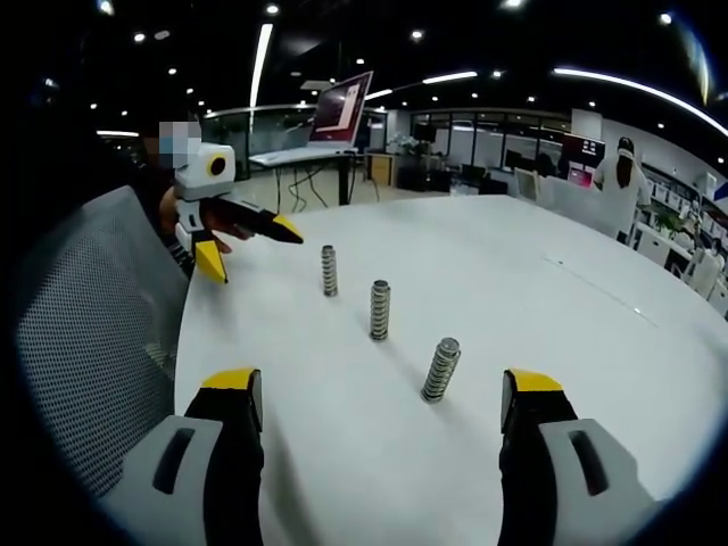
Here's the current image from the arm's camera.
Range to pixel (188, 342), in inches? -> 7.3 in
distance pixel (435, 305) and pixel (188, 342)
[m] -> 0.273 m
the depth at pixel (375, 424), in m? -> 0.138 m
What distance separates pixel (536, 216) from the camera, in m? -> 0.724 m
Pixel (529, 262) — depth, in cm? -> 37.3 cm
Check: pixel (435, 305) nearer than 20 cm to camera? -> no
